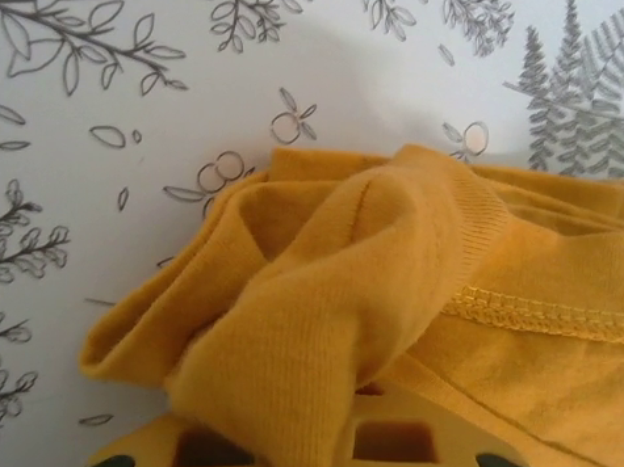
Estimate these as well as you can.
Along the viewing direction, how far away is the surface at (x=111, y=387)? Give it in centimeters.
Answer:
8.3 centimeters
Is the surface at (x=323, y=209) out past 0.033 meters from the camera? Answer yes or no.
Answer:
Yes
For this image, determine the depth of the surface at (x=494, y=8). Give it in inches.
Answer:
4.6 inches
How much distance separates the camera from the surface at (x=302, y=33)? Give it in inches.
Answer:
3.6 inches
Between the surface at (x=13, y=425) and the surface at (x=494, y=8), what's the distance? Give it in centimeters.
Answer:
12.5 centimeters
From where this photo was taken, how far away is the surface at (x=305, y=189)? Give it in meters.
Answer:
0.088 meters
